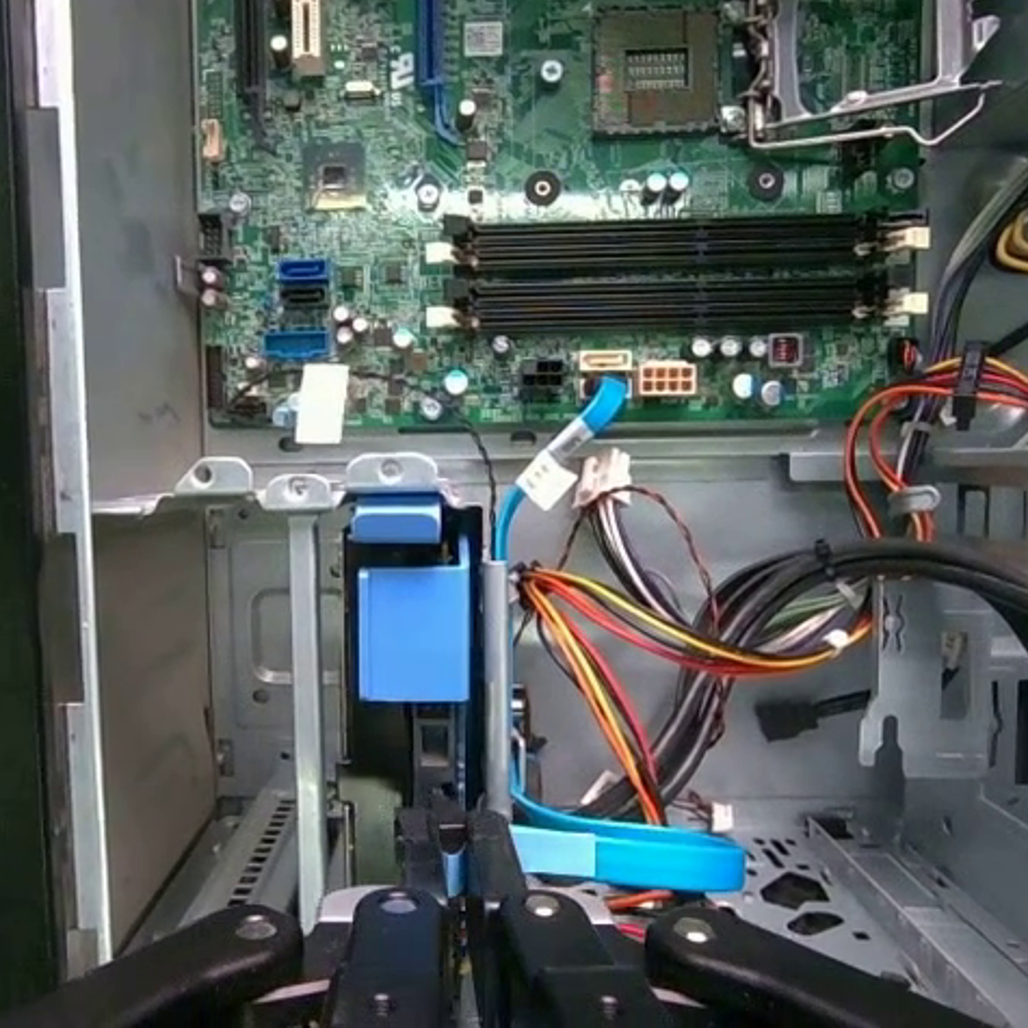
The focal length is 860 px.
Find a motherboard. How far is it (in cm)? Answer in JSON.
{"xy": [494, 200], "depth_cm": 29.4}
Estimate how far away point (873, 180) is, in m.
0.28
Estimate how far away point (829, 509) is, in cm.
30.4
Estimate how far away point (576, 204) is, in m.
0.29
